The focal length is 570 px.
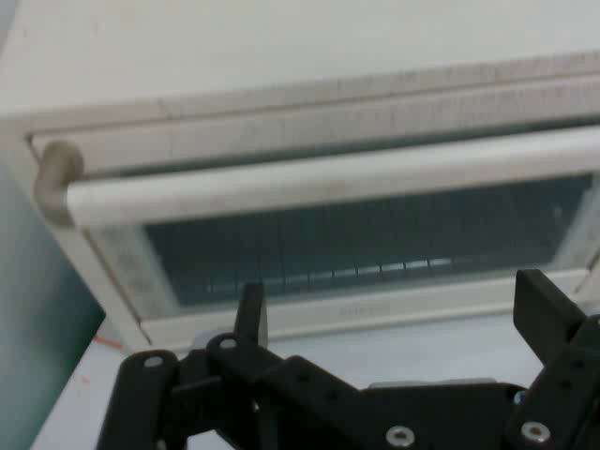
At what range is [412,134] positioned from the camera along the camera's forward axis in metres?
0.320

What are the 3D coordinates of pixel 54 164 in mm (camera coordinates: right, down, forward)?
(-127, -31, 296)

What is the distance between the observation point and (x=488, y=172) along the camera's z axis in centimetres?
29.9

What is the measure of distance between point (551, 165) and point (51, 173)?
0.260m

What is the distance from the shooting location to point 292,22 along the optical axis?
32.0 centimetres

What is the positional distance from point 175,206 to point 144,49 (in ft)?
0.312

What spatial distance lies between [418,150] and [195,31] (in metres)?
0.142

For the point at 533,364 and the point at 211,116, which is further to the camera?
the point at 533,364

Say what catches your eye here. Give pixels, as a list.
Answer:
- glass (375, 245)

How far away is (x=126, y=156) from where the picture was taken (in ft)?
1.030

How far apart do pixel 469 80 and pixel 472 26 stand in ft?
0.109

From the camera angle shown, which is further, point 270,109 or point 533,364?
point 533,364

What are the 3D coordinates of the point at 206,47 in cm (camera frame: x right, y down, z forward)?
(-5.1, -9.7, 31.2)

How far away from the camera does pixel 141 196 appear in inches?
11.10

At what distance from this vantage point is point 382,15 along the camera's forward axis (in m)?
0.318

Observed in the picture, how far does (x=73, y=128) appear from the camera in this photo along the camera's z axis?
299 millimetres

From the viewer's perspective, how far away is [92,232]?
38.4 cm
